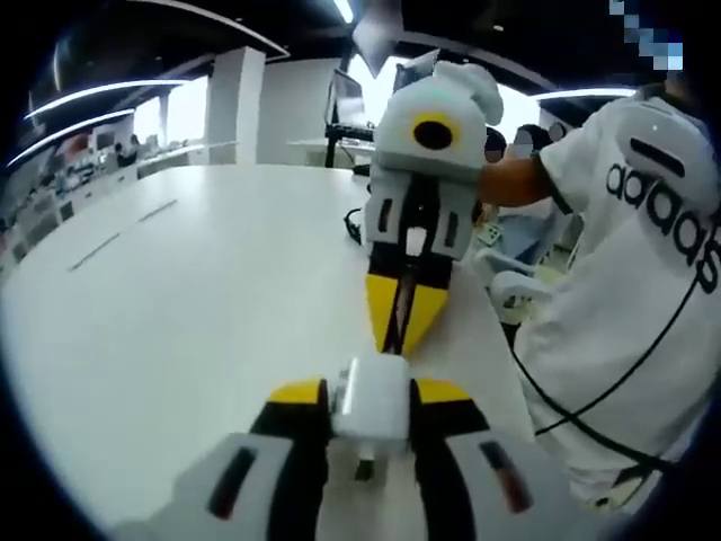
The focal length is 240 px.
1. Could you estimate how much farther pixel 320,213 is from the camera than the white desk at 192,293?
19.6 cm
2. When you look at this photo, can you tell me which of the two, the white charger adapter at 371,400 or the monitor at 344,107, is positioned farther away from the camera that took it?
the monitor
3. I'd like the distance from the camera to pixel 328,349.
15.4 cm
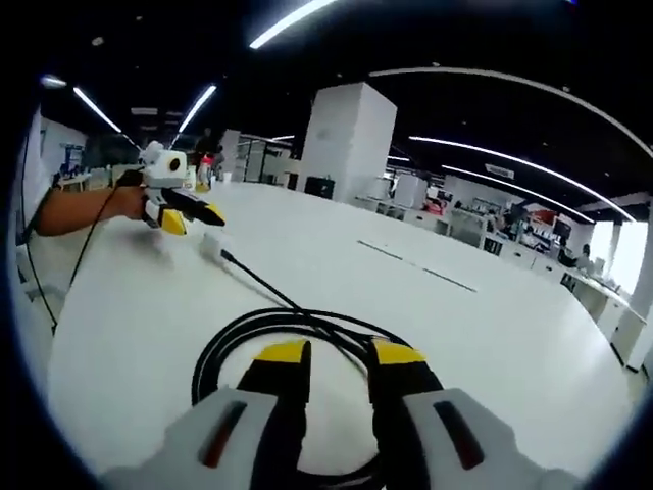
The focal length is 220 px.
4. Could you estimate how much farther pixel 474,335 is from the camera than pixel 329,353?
5.0 cm
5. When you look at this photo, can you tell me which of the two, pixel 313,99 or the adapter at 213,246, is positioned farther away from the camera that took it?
pixel 313,99
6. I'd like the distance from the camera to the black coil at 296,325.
18.8 cm
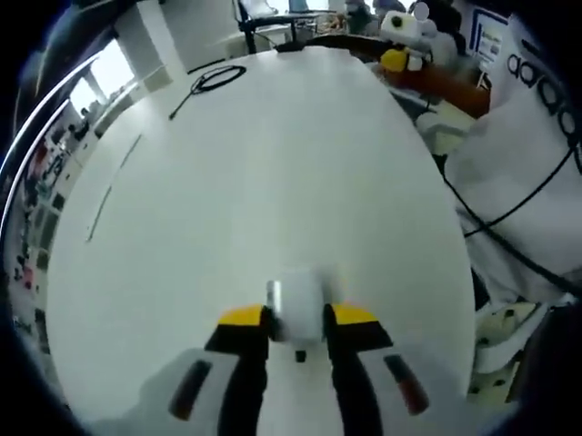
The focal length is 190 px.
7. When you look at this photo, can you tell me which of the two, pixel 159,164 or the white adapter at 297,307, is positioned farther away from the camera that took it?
pixel 159,164
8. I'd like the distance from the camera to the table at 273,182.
19.5 cm
